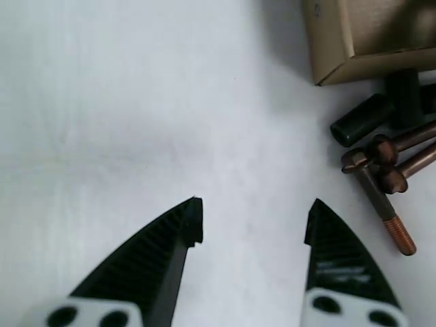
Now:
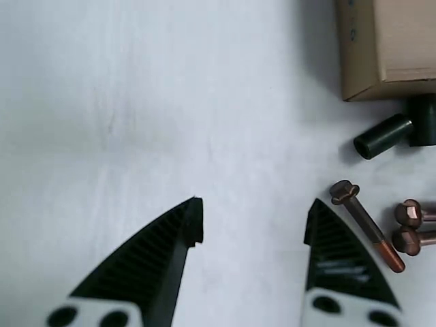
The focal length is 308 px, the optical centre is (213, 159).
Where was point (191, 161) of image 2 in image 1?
[158, 165]
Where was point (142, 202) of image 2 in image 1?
[108, 215]
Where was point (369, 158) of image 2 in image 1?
[348, 145]
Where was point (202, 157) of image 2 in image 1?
[169, 159]
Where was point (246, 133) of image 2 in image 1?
[215, 130]
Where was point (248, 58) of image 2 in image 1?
[209, 49]
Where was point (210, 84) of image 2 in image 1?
[171, 80]
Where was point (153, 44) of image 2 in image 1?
[105, 42]
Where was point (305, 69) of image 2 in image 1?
[271, 55]
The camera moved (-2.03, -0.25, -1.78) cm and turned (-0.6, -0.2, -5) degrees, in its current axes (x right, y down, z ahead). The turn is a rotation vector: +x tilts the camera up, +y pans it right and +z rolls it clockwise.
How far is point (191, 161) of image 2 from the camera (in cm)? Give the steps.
In image 1: (158, 165)
Lens distortion: small
Corrected for the turn = (158, 165) rotated by (0.6, 0.2, 5) degrees = (159, 157)
Disparity in x = 159 - 191 = -32 px
Pixels from centre = 159 - 213 = -54 px
Depth = (focal length * move right - pixels from centre * move ahead) / disparity = (308 * (-2.03) - (-54) * (-1.78)) / (-32) = (-625.24 - 96.12) / (-32) = -721.36 / (-32) = 22.5 cm
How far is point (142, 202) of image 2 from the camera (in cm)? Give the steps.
In image 1: (108, 215)
Lens distortion: small
Corrected for the turn = (108, 215) rotated by (0.6, 0.2, 5) degrees = (105, 202)
Disparity in x = 105 - 142 = -37 px
Pixels from centre = 105 - 213 = -108 px
Depth = (focal length * move right - pixels from centre * move ahead) / disparity = (308 * (-2.03) - (-108) * (-1.78)) / (-37) = (-625.24 - 192.24) / (-37) = -817.48 / (-37) = 22.1 cm
